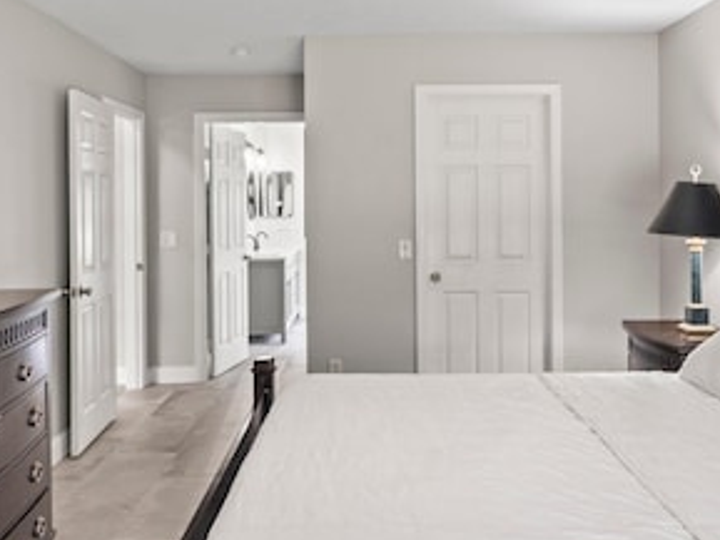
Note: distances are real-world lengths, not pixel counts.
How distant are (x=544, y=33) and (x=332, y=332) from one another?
7.44 feet

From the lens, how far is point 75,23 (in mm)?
4263

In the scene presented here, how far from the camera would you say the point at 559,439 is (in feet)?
7.40

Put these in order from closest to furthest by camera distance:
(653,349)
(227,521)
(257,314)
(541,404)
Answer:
(227,521), (541,404), (653,349), (257,314)

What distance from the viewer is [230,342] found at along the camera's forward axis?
638 centimetres

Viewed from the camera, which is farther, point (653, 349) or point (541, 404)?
point (653, 349)

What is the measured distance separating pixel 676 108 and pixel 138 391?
416cm

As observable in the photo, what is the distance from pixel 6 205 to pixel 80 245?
0.74m

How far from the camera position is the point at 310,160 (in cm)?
474

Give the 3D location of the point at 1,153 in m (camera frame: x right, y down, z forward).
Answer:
(-1.66, -0.55, 3.60)

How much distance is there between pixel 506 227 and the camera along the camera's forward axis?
4808 mm

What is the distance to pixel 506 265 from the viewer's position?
483 centimetres

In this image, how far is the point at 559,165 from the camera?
4.71 m

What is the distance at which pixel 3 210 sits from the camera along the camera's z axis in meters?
3.62

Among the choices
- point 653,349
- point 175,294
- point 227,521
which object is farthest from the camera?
point 175,294

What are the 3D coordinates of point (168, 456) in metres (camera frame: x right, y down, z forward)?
(-1.04, 1.00, 4.37)

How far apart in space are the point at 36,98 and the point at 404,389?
2516 millimetres

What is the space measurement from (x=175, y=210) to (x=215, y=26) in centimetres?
197

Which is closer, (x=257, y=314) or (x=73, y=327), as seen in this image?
(x=73, y=327)

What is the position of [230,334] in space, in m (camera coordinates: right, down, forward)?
(-1.04, 0.50, 6.37)

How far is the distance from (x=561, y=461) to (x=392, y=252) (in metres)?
2.83

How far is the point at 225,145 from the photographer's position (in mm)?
6245

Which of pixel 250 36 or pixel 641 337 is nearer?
pixel 641 337
